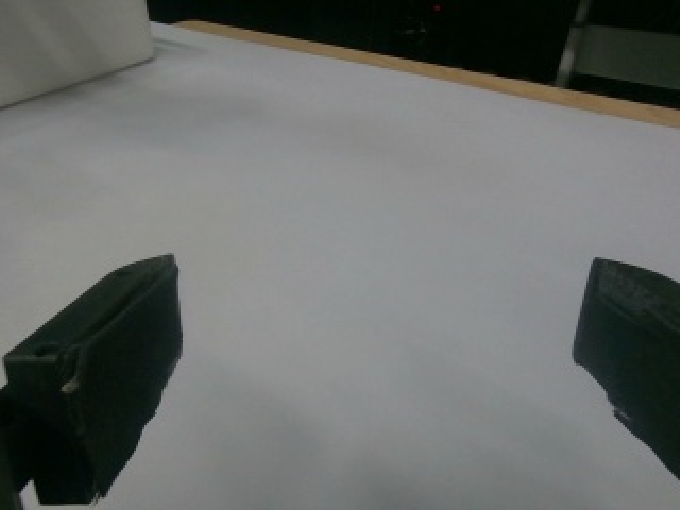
Query: Give me the direct distance from the spot at pixel [400, 319] to the spot at pixel [589, 455].
A) 34 cm B) 8 cm C) 4 cm D) 17 cm
Result: B)
Query: Range to the spot at pixel [589, 455]?
A) 16 cm B) 32 cm
Result: A)
Query: Which of the spot at pixel [570, 224] and the spot at pixel [423, 88] is the camera farther from?
A) the spot at pixel [423, 88] B) the spot at pixel [570, 224]
Result: A)
Query: Estimate the camera's range to the spot at pixel [400, 281].
A) 22 cm B) 13 cm
Result: A)
Query: Given the spot at pixel [351, 411] and the spot at pixel [209, 300], return the one farther from the camera.
A) the spot at pixel [209, 300] B) the spot at pixel [351, 411]
Result: A)
